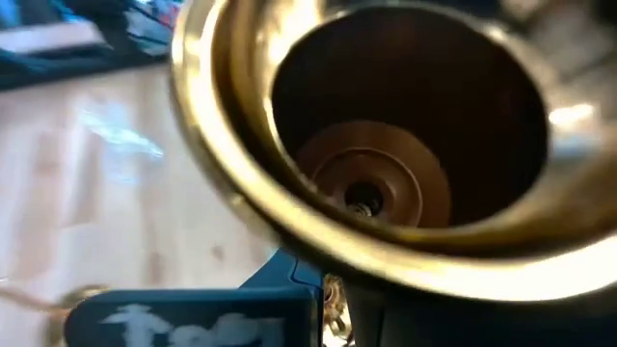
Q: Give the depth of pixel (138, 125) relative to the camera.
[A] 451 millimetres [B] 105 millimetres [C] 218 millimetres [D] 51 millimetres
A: A
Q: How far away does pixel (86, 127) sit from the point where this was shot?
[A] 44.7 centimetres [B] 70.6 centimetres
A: A
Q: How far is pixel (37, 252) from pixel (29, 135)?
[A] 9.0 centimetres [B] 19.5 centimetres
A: B
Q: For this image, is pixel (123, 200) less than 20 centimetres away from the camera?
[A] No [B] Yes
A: A
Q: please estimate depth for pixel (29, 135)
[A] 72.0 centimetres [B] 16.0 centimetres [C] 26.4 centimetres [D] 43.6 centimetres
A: D
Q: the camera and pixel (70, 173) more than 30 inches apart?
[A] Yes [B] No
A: B
